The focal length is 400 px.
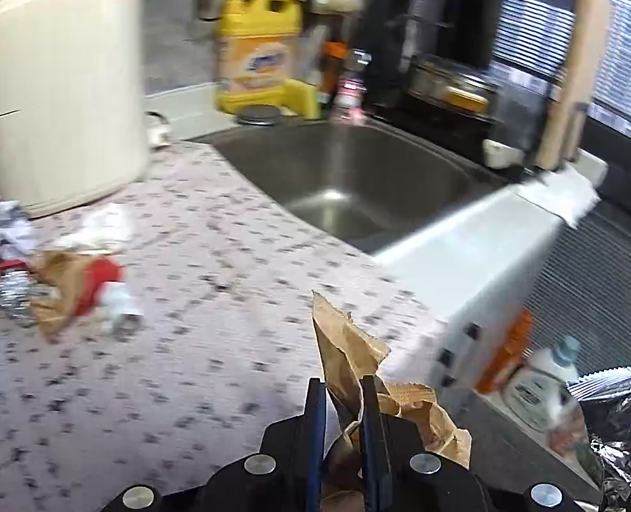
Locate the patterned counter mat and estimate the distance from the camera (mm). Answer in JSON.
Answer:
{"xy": [185, 341], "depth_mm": 265}

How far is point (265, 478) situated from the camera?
0.071 m

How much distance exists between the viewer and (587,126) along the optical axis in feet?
1.958

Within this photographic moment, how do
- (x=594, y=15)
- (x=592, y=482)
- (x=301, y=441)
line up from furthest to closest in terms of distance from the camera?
(x=592, y=482)
(x=594, y=15)
(x=301, y=441)

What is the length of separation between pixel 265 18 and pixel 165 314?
1.793 feet

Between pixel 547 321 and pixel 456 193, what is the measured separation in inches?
18.85

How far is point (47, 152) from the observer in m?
0.333

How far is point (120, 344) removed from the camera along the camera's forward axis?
0.843ft

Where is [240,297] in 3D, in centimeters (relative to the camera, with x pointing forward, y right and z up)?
(30.2, -5.8, -3.2)

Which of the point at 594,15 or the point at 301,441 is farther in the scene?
the point at 594,15

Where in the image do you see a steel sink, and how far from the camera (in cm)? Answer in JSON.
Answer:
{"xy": [356, 181], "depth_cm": 69.7}

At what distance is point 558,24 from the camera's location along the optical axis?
22.90 inches

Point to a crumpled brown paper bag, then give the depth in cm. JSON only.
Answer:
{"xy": [356, 355], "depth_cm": 12.3}

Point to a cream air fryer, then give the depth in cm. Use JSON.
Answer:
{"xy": [63, 91], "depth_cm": 31.0}

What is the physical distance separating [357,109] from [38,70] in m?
0.422

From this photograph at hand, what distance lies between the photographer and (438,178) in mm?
586

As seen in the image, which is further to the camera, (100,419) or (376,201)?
(376,201)

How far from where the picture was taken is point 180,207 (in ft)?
1.299

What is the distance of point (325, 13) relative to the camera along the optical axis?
26.00 inches

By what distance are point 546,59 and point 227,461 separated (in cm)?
86.3

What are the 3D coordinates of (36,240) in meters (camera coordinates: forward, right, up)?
(0.348, -0.300, 0.023)
